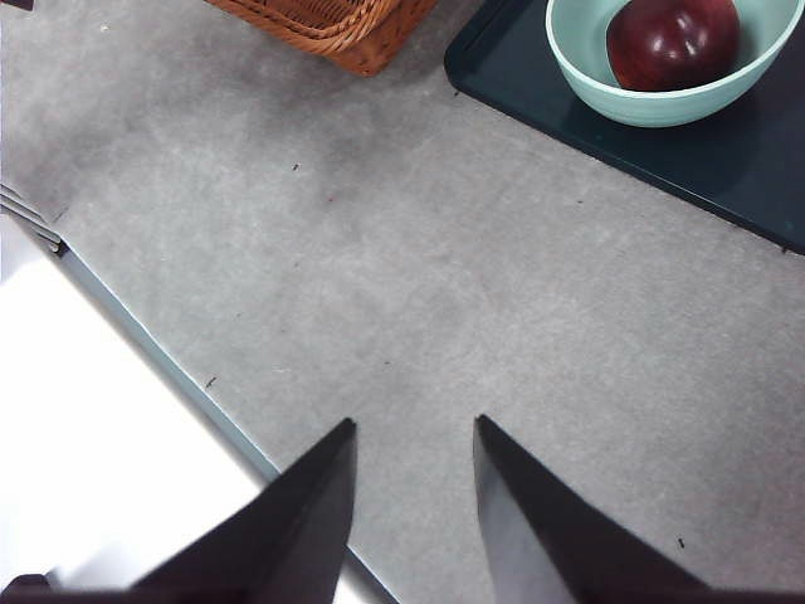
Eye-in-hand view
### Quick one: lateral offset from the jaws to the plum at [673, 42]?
Right by 0.127 m.

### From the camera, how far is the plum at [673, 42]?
0.279 m.

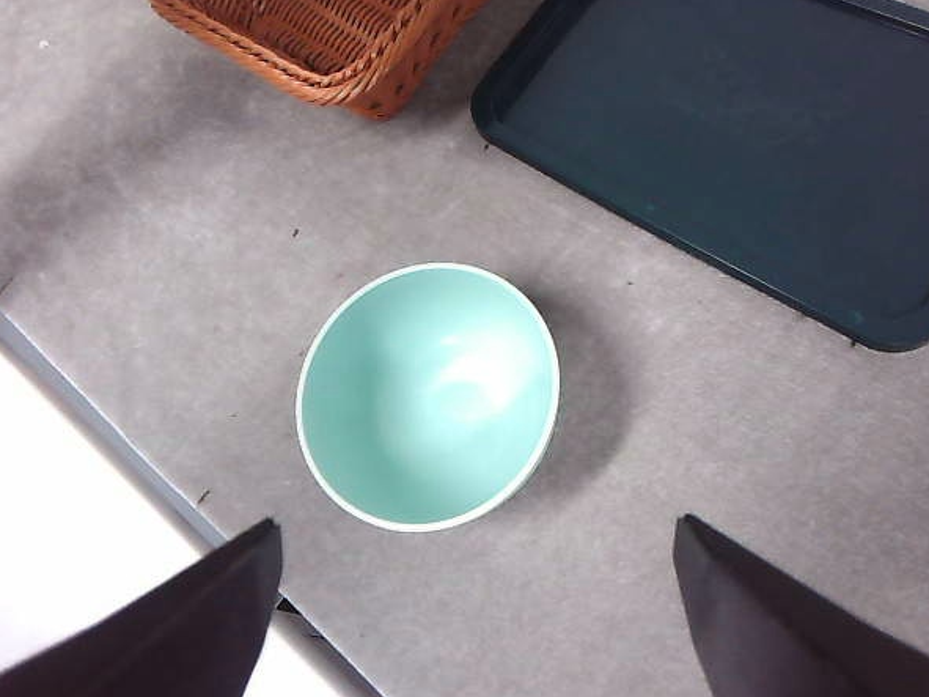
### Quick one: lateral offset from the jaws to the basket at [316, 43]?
Left by 0.102 m.

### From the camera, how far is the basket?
0.451 m.

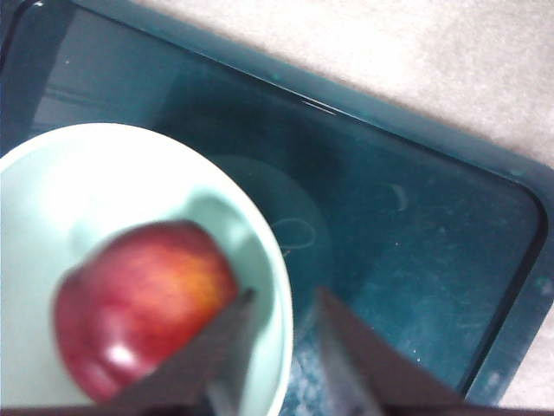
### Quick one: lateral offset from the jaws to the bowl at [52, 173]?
Left by 0.075 m.

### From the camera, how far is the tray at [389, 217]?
0.156 m.

